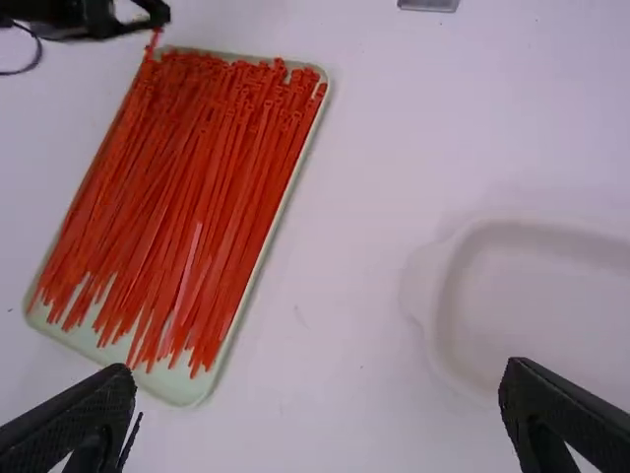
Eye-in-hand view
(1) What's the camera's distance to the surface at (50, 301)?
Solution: It's roughly 43.7 centimeters from the lens.
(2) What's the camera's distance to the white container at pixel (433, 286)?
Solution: It's roughly 29.1 centimeters from the lens.
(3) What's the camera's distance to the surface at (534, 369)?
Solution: It's roughly 8.3 centimeters from the lens.
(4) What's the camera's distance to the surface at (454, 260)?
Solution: It's roughly 30.0 centimeters from the lens.
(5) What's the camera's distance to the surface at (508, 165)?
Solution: It's roughly 34.3 centimeters from the lens.
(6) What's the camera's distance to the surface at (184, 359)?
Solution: It's roughly 37.1 centimeters from the lens.
